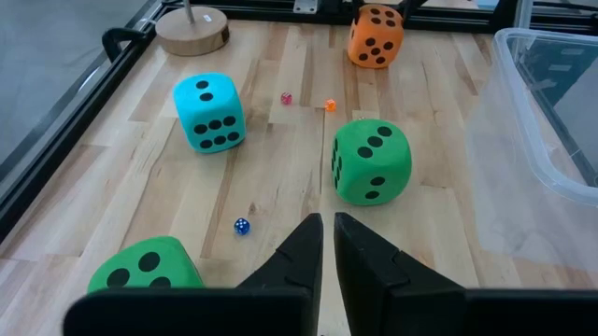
I need the approach-axis distance from the fingertips to the central green die at x=370, y=145. Reply in plain English. Around 23.1 cm to go.
What's the end-effector-frame vertical offset between the gripper's line and the teal die at x=206, y=97? Reply in plain English. Around 1.1 cm up, I think.
The bright green die at x=152, y=264: how far above or below the gripper axis, as the wrist camera sees it? Reply in plain English. About 10.3 cm down.
How far left or right should I steer the arm to line up with the central green die at x=370, y=145? Reply in plain English. Something like 6.6 cm right.
In this wrist-cam shot, is the teal die at x=206, y=97 right of the fingers? Answer yes or no. No.
Operator check: the bright green die at x=152, y=264 left or right of TCP? Reply in plain English. Easy: left.
